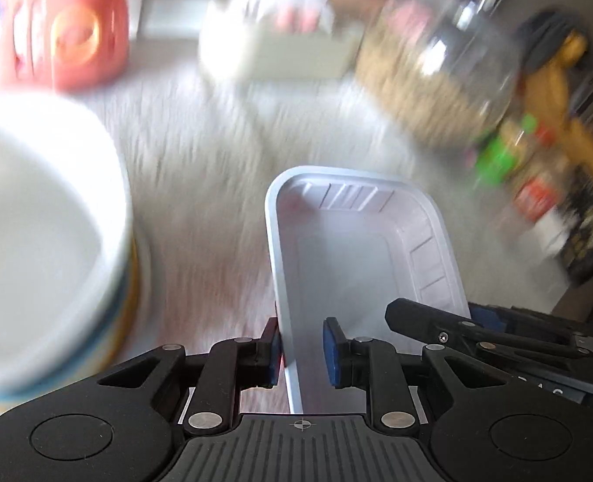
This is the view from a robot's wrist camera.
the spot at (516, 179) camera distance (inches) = 21.9
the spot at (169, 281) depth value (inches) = 9.3
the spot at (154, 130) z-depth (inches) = 12.4
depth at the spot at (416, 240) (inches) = 7.4
